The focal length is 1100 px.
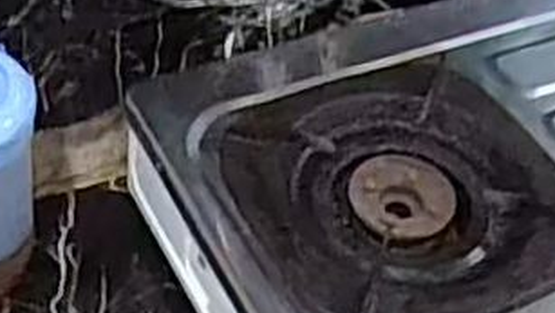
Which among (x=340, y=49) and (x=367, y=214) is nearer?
(x=367, y=214)

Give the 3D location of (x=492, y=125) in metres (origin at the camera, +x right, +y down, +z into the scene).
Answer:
(0.154, -0.022, 0.803)

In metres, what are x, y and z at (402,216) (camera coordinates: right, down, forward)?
(0.085, 0.041, 0.760)

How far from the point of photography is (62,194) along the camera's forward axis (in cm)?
88.6

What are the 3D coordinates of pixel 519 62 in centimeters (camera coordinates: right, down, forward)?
(18.4, -7.2, 85.0)

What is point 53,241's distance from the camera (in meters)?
0.85

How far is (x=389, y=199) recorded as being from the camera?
75.8cm

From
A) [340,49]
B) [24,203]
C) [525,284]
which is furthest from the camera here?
[340,49]

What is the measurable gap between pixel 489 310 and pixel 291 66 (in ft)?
1.00

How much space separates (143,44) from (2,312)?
22.5 cm

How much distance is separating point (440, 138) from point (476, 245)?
85 mm

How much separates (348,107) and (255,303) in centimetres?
18.2

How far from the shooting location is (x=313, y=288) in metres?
0.68

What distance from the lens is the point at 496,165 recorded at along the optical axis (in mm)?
780

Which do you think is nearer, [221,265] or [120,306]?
[221,265]

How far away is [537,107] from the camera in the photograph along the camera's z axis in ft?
2.71

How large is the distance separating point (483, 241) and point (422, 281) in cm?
6.9

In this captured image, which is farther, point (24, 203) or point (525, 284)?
point (24, 203)

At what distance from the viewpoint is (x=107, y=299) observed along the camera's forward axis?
81.4cm

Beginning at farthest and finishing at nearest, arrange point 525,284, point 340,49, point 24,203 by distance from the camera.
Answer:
point 340,49
point 24,203
point 525,284

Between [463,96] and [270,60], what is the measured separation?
16.7 cm

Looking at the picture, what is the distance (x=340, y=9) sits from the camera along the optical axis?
0.91 m

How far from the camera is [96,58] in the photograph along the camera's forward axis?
2.640ft
